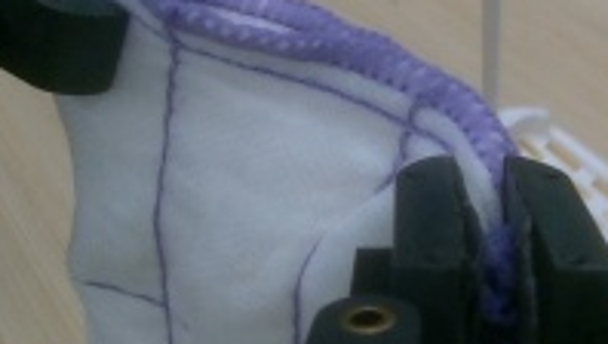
How far away from the viewer does the point at 538,222 sit?
A: 295 millimetres
B: 79 millimetres
C: 122 millimetres
D: 190 millimetres
Answer: B
Depth to the point at 139,244, please.
A: 131 millimetres
B: 272 millimetres
C: 64 millimetres
Answer: A
Tell me if the point at 422,244 is nearer to the camera than 140 millimetres.
A: No
B: Yes
Answer: B
i need the depth for the point at 26,66
A: 64 millimetres
B: 37 millimetres
C: 21 millimetres
D: 112 millimetres
Answer: D
